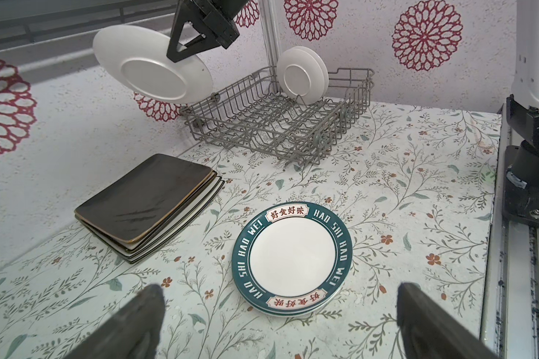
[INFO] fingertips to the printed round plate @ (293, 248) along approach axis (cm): 22.3
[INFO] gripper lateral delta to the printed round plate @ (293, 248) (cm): right 2.0
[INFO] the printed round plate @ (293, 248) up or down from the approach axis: down
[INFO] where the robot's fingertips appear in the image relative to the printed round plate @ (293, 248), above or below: below
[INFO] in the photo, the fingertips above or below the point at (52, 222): below
